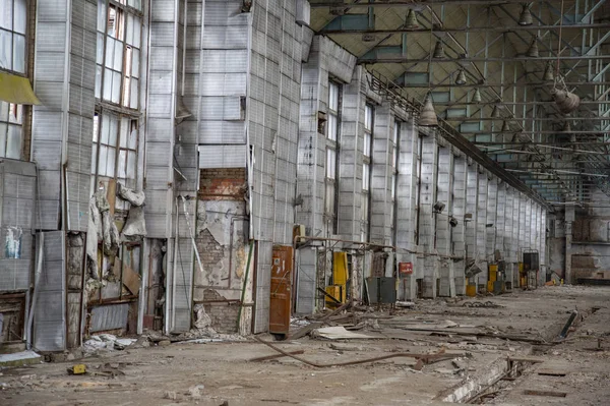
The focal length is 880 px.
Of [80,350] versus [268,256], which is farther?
[268,256]

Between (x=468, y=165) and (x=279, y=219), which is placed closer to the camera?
(x=279, y=219)

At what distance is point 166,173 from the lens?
707 inches

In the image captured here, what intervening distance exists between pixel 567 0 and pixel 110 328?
72.2ft

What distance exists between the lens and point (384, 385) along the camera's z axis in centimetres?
1226

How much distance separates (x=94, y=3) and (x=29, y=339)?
5.77 metres

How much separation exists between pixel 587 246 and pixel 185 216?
6749 cm

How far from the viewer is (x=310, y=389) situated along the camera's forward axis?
1167 cm

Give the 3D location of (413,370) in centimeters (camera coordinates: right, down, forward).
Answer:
(173, 268, 1400)

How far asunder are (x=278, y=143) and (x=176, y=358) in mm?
7049

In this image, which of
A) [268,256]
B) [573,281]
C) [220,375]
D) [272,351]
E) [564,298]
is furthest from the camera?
[573,281]

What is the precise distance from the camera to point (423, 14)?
29797 mm

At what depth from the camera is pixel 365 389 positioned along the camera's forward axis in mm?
11797

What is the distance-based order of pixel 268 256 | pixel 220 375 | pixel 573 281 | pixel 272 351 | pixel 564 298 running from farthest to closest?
pixel 573 281
pixel 564 298
pixel 268 256
pixel 272 351
pixel 220 375

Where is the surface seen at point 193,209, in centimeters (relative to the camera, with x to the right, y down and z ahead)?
(-233, 13, 1833)

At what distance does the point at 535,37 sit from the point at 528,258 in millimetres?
38746

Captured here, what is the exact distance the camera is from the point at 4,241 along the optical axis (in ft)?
44.5

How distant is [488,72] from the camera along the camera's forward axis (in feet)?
133

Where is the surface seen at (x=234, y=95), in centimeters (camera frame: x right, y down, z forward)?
(-149, -227, 1850)

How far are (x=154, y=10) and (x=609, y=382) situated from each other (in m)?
11.3

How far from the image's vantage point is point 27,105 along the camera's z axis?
563 inches

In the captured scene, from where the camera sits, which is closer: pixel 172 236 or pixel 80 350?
pixel 80 350

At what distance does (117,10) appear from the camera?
17.1m
